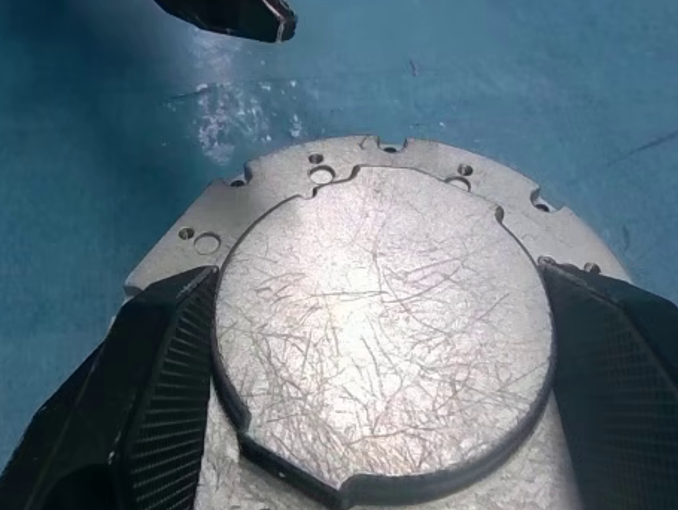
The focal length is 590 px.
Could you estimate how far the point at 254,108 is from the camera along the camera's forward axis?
0.185 metres

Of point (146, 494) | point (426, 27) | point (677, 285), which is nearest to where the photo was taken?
point (146, 494)

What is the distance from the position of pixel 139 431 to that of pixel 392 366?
0.042 metres

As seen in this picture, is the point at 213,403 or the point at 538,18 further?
the point at 538,18

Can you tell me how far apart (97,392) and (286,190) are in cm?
6.2

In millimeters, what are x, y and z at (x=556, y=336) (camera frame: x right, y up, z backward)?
(36, -13, -100)

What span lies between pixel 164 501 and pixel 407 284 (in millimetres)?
51

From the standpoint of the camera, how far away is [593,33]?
0.220m

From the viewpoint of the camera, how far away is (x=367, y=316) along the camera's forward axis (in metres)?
0.099

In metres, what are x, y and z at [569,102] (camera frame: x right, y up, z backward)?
(0.078, 0.052, -0.200)

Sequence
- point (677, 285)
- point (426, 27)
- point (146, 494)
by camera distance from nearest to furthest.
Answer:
point (146, 494) < point (677, 285) < point (426, 27)

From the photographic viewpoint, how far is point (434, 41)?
0.687ft

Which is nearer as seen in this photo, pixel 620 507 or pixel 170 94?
pixel 620 507

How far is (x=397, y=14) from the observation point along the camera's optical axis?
0.708 feet

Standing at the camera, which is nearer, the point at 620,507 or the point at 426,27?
the point at 620,507

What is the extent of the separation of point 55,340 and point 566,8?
216mm

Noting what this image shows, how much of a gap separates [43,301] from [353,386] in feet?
0.297

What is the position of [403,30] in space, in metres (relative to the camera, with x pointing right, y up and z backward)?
(0.023, 0.082, -0.211)

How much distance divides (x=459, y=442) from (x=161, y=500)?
0.137 feet

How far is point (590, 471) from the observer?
8.8 cm

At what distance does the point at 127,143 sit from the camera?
0.171m

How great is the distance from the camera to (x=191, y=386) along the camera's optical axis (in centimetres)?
8.6

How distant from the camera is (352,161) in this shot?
124mm
